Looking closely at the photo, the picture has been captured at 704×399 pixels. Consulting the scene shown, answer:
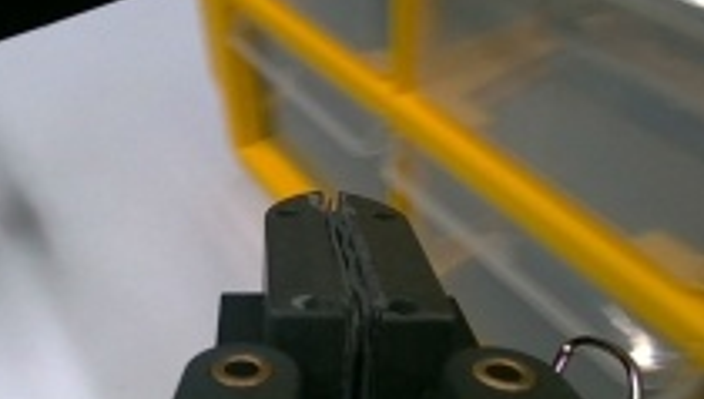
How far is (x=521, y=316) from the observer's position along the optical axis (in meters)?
0.258

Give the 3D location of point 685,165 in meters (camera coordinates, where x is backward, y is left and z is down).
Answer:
(-0.177, -0.075, -0.008)

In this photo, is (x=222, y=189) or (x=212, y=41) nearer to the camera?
(x=212, y=41)

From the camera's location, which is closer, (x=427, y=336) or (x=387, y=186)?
(x=427, y=336)

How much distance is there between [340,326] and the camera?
8.1cm

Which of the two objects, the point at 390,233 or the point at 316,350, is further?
the point at 390,233

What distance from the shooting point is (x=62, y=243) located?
1.231ft

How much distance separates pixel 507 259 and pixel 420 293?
0.150m

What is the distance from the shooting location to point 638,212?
0.633 ft

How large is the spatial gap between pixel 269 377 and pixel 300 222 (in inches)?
1.82

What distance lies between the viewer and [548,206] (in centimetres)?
21.3

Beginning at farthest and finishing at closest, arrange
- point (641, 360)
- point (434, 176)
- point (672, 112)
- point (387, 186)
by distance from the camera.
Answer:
1. point (387, 186)
2. point (434, 176)
3. point (641, 360)
4. point (672, 112)

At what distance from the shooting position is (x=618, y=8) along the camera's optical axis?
0.567 ft

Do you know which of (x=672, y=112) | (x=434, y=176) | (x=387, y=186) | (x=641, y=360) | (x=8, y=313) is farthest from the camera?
(x=8, y=313)

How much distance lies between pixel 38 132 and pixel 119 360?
0.650 feet

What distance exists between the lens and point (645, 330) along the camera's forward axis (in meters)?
0.199

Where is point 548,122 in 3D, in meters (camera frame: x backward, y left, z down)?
(-0.206, -0.052, -0.021)

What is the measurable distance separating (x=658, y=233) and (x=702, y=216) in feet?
0.045

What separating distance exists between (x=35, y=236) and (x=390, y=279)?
340 mm

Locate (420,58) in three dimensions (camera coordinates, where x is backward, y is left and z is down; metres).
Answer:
(-0.238, -0.021, -0.045)

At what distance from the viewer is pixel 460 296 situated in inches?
11.32

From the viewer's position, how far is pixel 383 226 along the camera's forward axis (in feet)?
0.360

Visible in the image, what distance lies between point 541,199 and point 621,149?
0.031 metres
